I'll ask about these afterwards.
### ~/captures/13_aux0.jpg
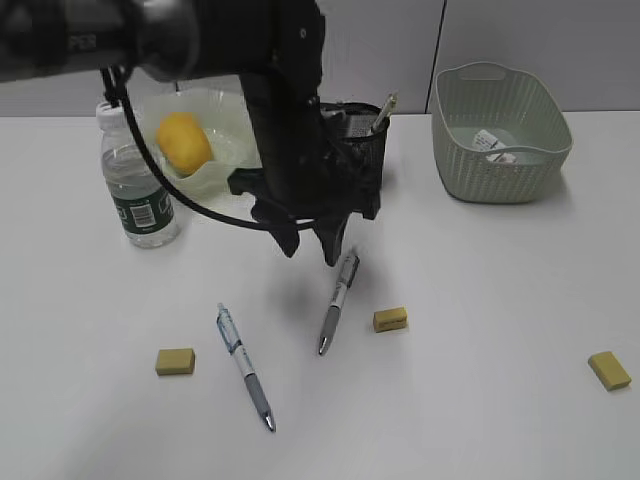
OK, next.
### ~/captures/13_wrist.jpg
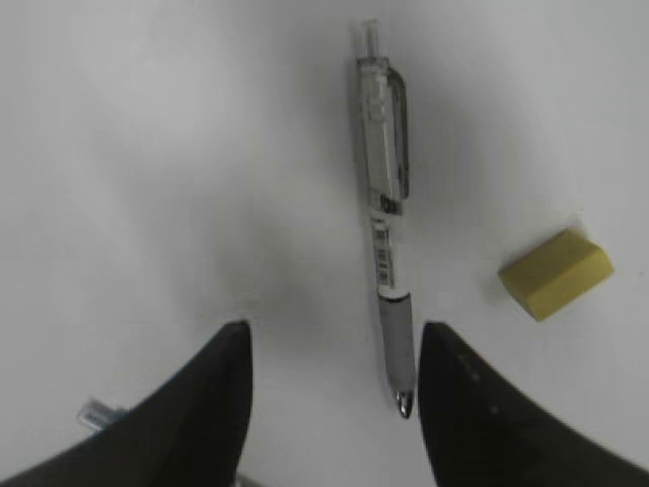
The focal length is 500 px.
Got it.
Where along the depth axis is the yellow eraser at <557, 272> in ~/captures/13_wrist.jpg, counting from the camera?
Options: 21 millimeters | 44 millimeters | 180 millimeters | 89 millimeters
180 millimeters

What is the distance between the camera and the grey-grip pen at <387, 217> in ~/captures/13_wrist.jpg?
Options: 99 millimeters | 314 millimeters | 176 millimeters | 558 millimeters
176 millimeters

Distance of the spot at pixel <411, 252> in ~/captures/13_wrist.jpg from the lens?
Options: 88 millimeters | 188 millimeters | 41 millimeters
188 millimeters

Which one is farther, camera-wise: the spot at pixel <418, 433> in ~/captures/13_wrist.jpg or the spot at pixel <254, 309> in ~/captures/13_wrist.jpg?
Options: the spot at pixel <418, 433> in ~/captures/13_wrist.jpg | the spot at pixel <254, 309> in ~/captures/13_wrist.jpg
the spot at pixel <418, 433> in ~/captures/13_wrist.jpg

